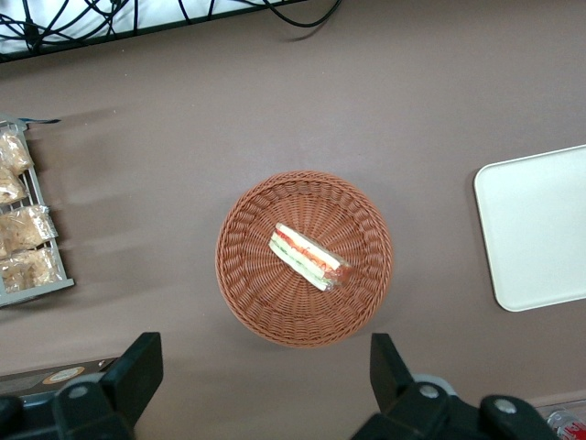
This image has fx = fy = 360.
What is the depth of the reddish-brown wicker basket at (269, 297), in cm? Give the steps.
Physical size ≈ 29.0 cm
Edge pixels: (216, 259), (392, 259)
Size in pixels = 392 - 216 = 176 px
Distance from the camera = focal length × physical size / size in pixels = 360 × 29.0 / 176 = 59.3 cm
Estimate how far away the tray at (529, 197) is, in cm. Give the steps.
Physical size ≈ 26.4 cm
Edge pixels: (528, 156), (556, 302)
Size in pixels = √((556 - 528)² + (302 - 156)²) = 149 px
Distance from the camera = focal length × physical size / size in pixels = 360 × 26.4 / 149 = 63.8 cm
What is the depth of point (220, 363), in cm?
64.9
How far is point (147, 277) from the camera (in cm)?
65.1
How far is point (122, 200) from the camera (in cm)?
65.1
